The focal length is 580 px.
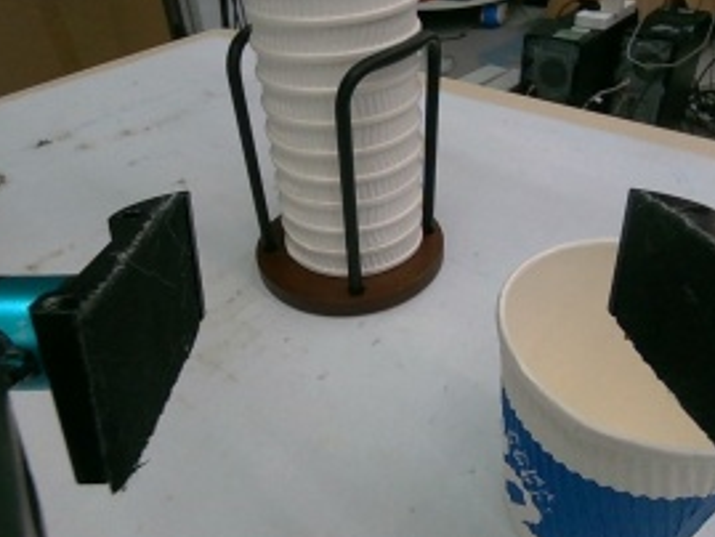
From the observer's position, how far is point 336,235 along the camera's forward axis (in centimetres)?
28.7

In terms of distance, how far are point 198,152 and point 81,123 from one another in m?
0.152

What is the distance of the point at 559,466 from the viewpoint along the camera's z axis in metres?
0.151

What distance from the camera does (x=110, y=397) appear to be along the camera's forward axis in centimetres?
7.3

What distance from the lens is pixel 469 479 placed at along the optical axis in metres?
0.222

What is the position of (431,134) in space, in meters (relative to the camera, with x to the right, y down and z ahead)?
(0.038, -0.068, 0.292)

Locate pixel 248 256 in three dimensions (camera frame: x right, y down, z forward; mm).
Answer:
(-65, -7, 347)

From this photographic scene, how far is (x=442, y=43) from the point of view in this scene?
2.638 m

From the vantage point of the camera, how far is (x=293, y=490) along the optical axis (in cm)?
22.4

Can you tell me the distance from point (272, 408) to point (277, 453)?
0.079 feet

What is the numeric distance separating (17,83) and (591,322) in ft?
6.722

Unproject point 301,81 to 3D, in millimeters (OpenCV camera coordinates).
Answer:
(-24, -79, 243)

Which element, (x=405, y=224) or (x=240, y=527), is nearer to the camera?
(x=240, y=527)

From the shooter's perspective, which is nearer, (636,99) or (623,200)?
(623,200)

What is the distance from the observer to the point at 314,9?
0.224 m

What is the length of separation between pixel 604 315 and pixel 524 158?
244mm

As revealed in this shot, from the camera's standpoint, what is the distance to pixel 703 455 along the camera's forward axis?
12.6 centimetres

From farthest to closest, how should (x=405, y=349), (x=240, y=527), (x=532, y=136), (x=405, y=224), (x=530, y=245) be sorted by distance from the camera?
(x=532, y=136) → (x=530, y=245) → (x=405, y=224) → (x=405, y=349) → (x=240, y=527)

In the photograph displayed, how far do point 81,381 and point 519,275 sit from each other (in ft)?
0.432

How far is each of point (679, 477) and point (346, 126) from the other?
168 millimetres

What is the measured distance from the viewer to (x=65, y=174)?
1.476 feet

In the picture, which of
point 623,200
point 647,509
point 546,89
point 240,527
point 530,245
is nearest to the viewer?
point 647,509

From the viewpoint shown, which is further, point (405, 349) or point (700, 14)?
point (700, 14)
